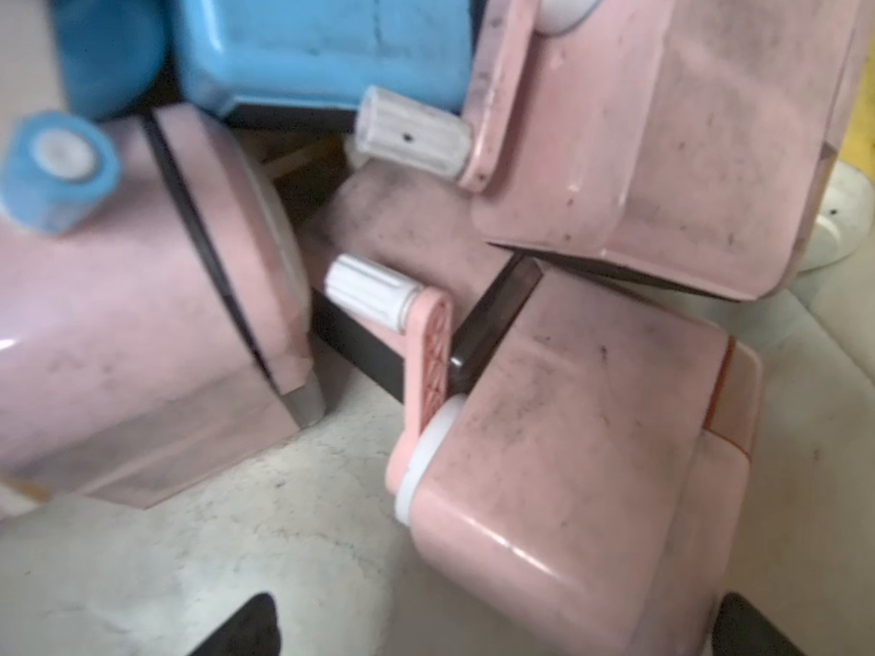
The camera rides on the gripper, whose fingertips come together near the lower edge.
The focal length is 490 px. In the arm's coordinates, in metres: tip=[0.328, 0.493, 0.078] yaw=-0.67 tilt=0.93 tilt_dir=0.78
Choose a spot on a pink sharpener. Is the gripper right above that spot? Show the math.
Pink sharpener: pixel (577, 500)
Going straight down, the gripper lands at: (467, 623)
Offset right in the image ≈ 0.015 m
Offset up in the image ≈ 0.022 m
Image right, in the arm's axes = (cos(yaw), sin(yaw)) = (cos(-0.67), sin(-0.67)) = (0.784, -0.621)
Image up, in the arm's axes = (-sin(yaw), cos(yaw)) = (0.621, 0.784)
Move = offset right × image right + offset up × image up = 0.015 × (0.784, -0.621) + 0.022 × (0.621, 0.784) = (0.025, 0.008) m
Target = tip + move = (0.328, 0.493) + (0.025, 0.008) = (0.353, 0.501) m
Distance to move = √(0.025² + 0.008²) = 0.026 m
Lined up (within 0.02 m)? 0.026 ≥ 0.02, so no
